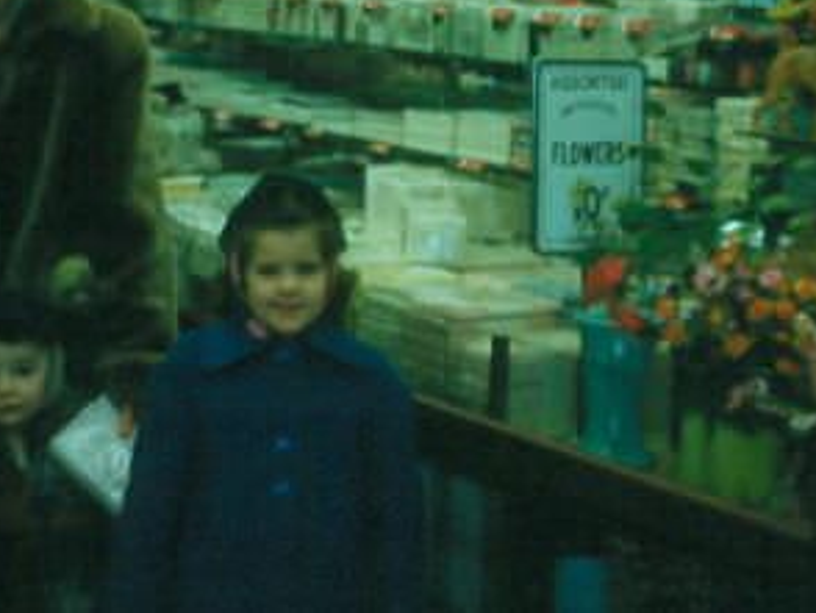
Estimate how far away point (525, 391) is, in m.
4.480
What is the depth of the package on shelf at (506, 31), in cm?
552.7
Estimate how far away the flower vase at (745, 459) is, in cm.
392.2
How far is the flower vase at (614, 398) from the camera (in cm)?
428.1
